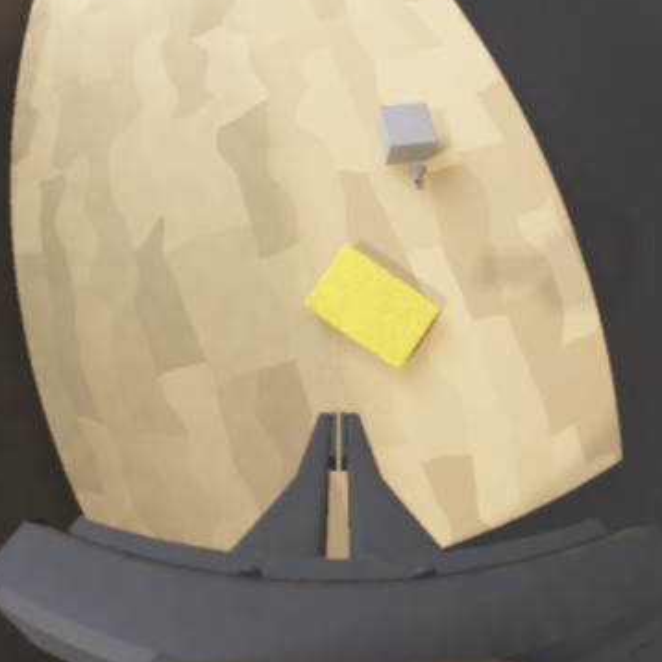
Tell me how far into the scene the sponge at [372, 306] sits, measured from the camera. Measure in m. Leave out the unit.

0.332

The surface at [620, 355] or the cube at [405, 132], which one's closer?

cube at [405, 132]

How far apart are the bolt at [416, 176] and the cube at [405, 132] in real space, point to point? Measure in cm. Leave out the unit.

4.9

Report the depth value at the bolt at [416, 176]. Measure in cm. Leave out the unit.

34.0

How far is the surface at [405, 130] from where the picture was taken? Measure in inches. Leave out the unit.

11.9

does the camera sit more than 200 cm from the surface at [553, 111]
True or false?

False

